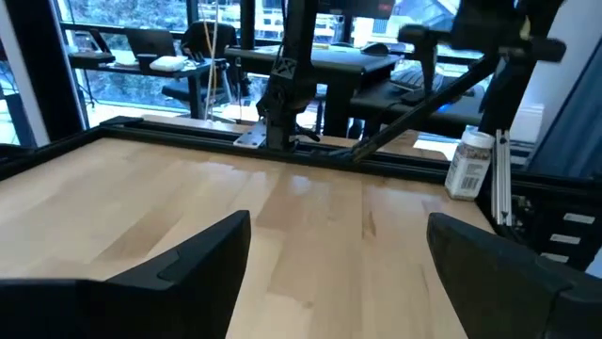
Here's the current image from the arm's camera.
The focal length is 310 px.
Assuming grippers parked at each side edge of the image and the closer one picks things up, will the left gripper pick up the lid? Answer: no
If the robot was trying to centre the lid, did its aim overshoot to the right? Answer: no
